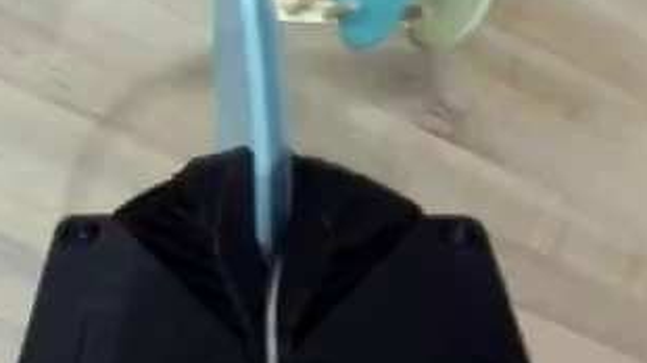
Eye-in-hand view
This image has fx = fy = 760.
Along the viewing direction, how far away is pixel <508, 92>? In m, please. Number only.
0.571
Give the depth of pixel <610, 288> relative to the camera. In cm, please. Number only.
61.4
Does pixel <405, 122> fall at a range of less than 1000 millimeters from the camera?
Yes.
